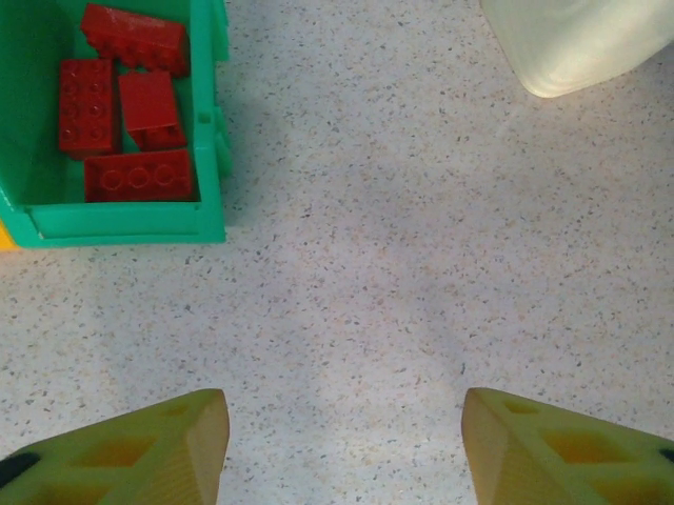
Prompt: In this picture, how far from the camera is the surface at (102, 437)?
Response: Looks like 2.7 inches.

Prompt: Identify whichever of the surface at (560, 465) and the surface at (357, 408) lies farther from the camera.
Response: The surface at (357, 408) is farther.

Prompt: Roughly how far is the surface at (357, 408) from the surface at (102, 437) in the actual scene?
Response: Looks like 8.7 inches.

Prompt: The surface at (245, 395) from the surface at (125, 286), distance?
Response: It's about 4.2 inches.

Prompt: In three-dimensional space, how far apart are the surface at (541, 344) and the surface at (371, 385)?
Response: I'd say 5.0 inches.

